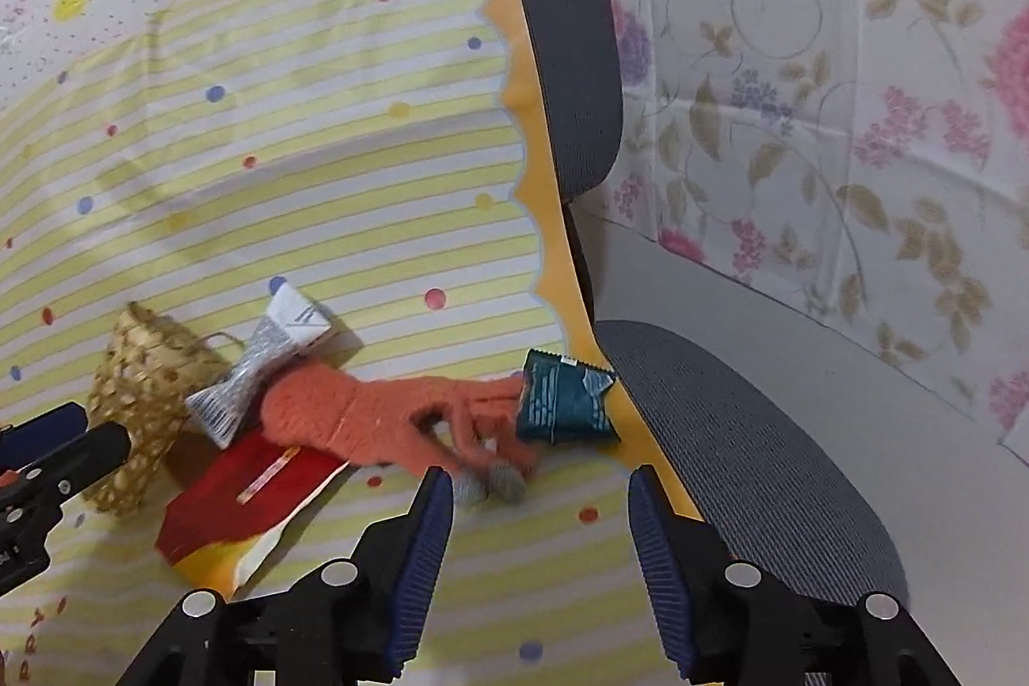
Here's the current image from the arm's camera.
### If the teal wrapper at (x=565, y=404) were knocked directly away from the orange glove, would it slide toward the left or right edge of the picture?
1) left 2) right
2

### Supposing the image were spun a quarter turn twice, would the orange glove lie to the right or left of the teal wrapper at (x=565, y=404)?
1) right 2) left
1

